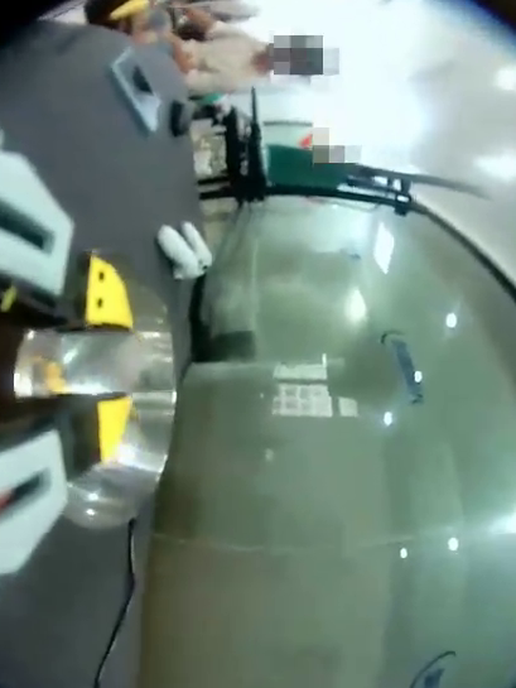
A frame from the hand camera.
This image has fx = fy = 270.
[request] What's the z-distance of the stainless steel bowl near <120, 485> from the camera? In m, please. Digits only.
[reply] 0.171
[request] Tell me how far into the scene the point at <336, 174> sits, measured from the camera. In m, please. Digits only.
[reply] 0.676
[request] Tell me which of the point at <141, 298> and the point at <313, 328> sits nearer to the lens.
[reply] point at <141, 298>
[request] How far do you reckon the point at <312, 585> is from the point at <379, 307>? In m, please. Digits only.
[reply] 0.736
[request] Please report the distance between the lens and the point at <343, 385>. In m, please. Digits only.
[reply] 0.562
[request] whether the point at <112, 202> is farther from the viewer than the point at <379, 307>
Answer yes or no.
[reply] No.
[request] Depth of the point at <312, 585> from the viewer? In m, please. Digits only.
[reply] 0.278
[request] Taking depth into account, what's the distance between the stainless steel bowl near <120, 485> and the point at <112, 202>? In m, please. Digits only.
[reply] 0.315
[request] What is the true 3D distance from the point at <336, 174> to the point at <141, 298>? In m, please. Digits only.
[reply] 0.751
